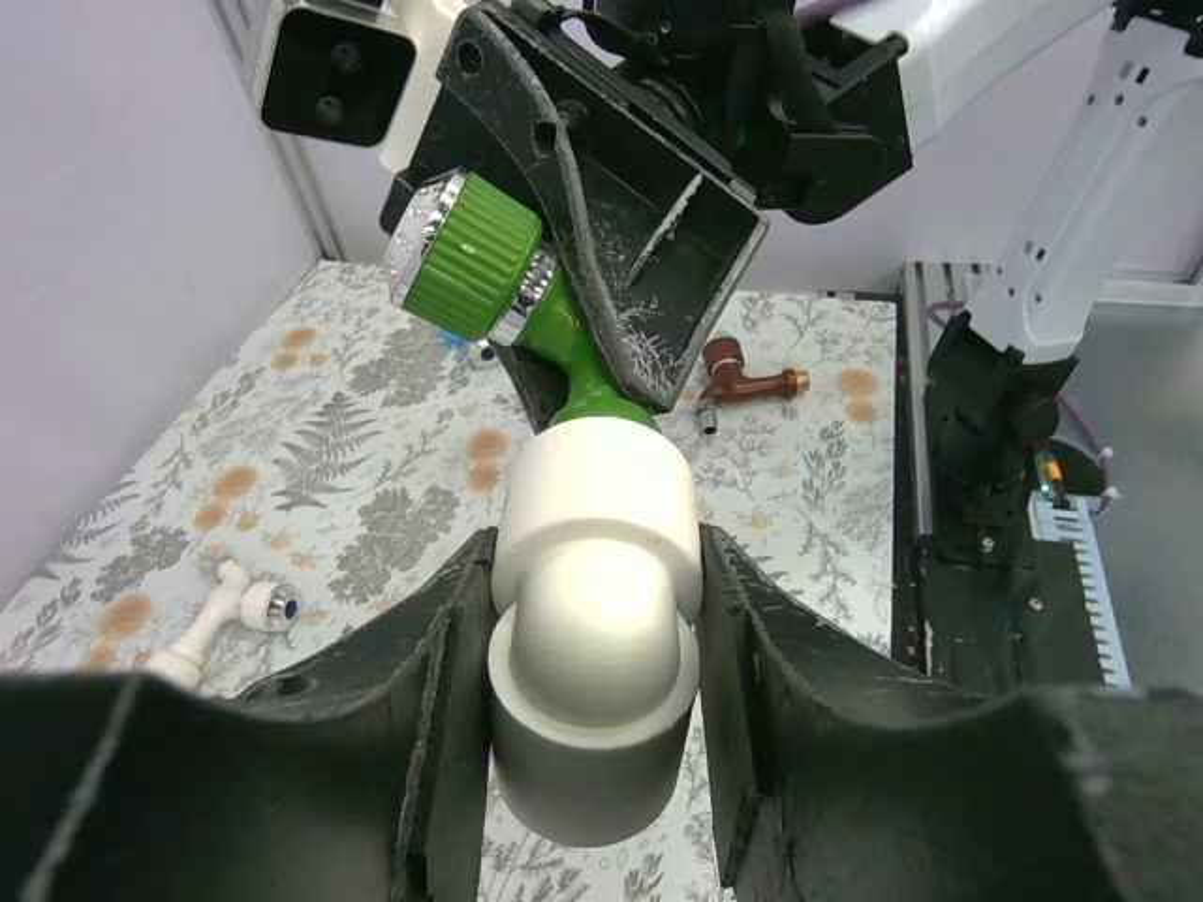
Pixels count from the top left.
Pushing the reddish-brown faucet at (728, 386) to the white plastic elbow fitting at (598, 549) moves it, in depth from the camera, closer
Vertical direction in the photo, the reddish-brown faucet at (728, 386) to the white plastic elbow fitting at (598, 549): down.
